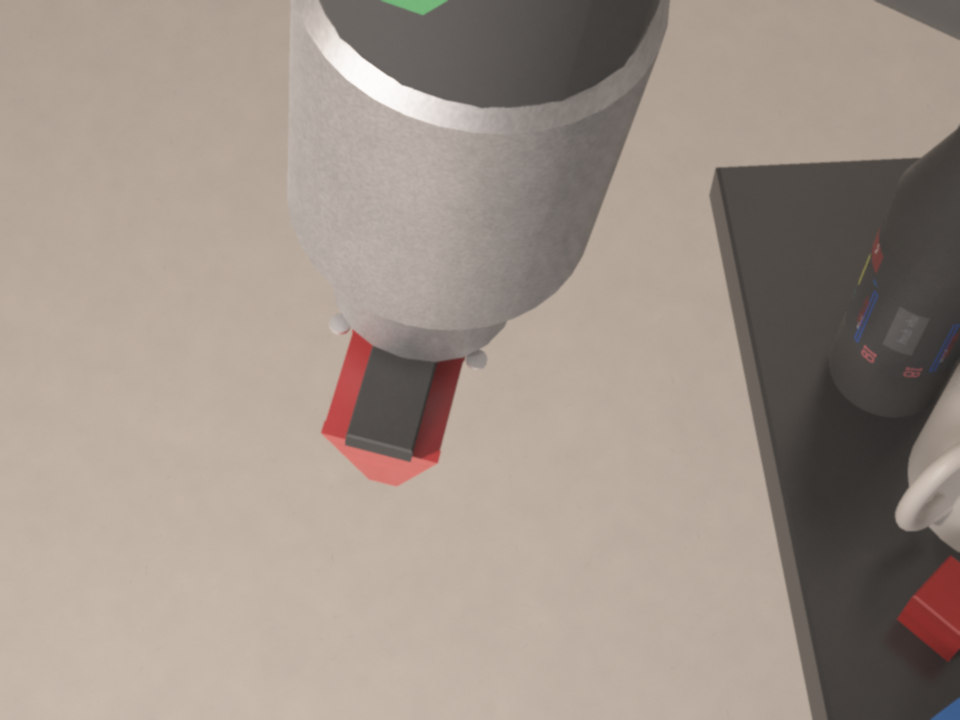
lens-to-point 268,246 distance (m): 1.91
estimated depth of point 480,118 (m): 0.23
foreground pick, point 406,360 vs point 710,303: point 406,360
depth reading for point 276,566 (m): 1.66
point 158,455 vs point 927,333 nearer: point 927,333
